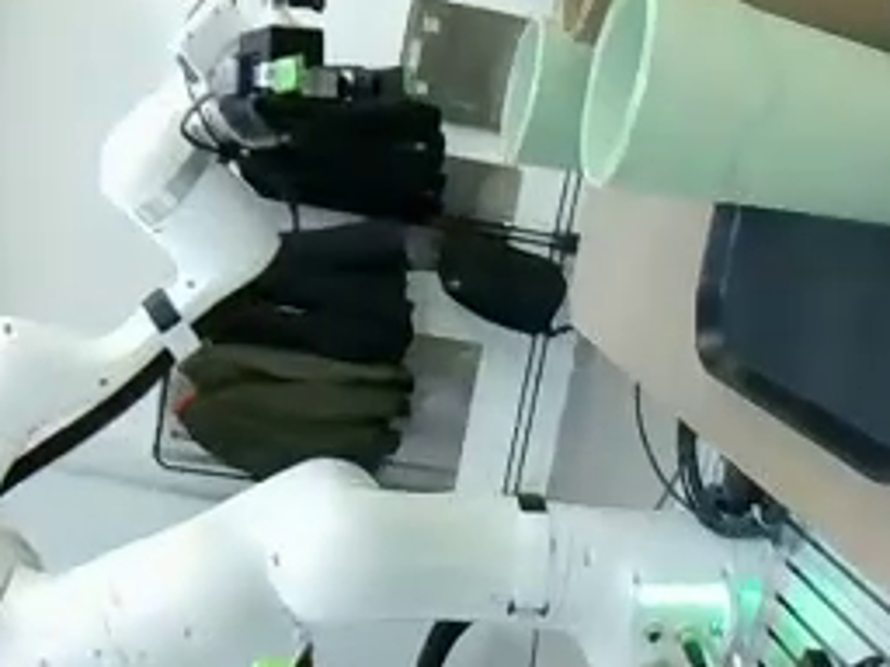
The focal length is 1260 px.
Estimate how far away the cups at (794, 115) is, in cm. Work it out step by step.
Physical size ≈ 7.3 cm
Opposite edges: (777, 211), (810, 30)
Apparent size = √((810 − 777)² + (211 − 30)²) = 184 px
Distance from the camera = focal length × physical size / apparent size = 1260 × 7.3 / 184 = 50.0 cm
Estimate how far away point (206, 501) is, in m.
4.32
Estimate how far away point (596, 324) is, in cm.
109.8
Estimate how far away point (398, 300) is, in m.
4.26
